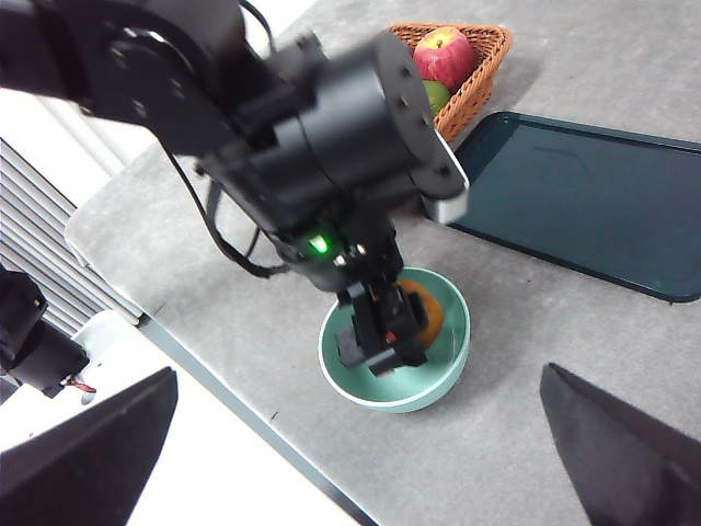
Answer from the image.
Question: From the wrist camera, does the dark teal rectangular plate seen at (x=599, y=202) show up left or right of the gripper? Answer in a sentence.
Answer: In this image, the dark teal rectangular plate seen at (x=599, y=202) sits on the gripper's right.

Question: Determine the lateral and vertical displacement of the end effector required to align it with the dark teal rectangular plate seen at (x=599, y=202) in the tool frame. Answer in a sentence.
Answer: The in-plane displacement from the gripper axis to the dark teal rectangular plate seen at (x=599, y=202) amounts to 214 mm right and 39 mm down.

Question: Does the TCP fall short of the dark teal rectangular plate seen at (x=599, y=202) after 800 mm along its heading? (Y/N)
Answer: N.

